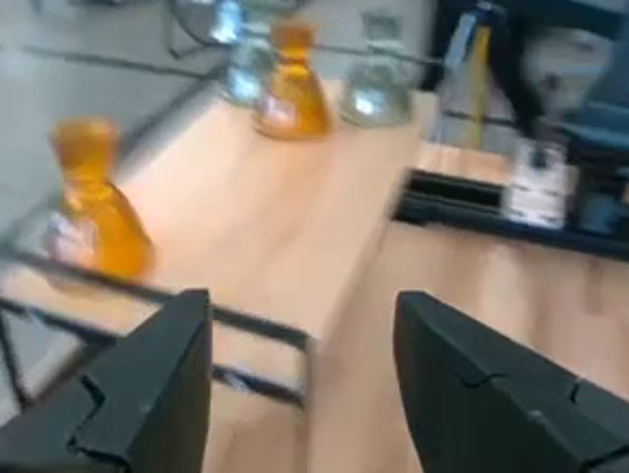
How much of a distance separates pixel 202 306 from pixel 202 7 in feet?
11.501

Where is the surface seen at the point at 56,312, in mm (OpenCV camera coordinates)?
(-148, 44, 387)

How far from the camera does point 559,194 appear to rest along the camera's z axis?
2.528 ft

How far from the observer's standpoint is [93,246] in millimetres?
404

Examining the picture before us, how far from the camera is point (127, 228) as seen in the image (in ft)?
1.366

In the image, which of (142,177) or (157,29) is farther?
(157,29)

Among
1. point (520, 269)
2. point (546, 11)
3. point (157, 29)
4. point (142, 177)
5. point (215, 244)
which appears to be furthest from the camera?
point (157, 29)

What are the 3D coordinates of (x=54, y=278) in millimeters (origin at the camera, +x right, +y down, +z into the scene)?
(-150, 24, 388)

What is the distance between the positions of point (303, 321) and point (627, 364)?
1.080 feet

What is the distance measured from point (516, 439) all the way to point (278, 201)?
1.418 feet

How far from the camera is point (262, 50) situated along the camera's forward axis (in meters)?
0.621

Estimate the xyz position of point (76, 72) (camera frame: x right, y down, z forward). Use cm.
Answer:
(-118.0, -81.0, 329.0)

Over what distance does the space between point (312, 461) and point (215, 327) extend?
0.164 metres

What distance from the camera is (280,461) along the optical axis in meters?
0.493

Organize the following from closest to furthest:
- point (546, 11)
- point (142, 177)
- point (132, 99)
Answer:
point (142, 177), point (546, 11), point (132, 99)

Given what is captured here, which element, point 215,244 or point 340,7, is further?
point 340,7

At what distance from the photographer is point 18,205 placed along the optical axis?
7.620ft

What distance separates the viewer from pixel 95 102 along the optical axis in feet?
9.895

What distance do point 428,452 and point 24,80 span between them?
347.4cm

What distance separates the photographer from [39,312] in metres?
0.389

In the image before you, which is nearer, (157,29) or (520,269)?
(520,269)

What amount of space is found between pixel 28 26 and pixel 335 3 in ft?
6.005

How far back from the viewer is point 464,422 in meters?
0.084
